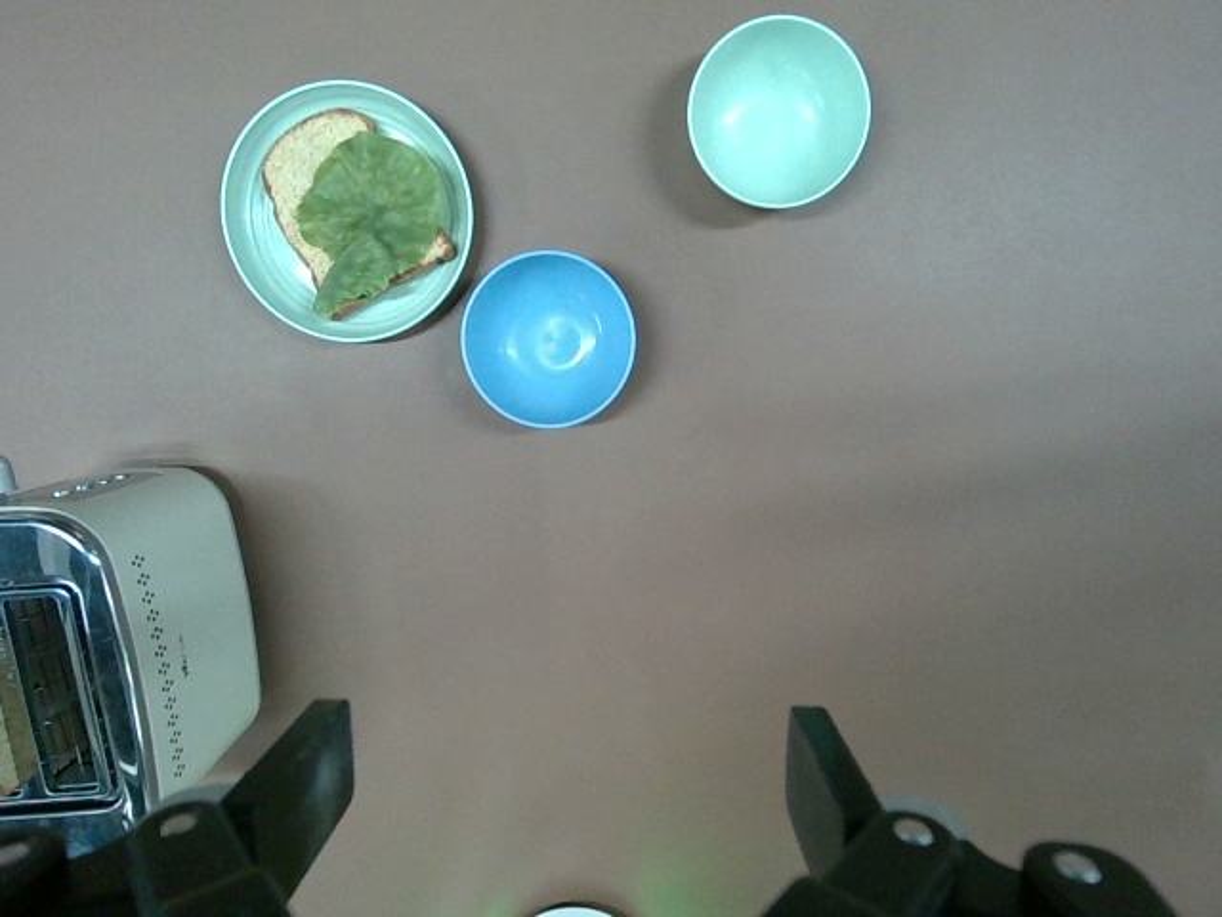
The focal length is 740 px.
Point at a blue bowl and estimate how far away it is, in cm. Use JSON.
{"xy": [548, 329], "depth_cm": 60.9}
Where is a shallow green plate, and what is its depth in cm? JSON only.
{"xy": [270, 266], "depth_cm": 59.8}
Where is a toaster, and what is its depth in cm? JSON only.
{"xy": [128, 663], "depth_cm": 48.1}
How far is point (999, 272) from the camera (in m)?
0.61
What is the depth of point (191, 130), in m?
0.59
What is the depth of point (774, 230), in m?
0.61
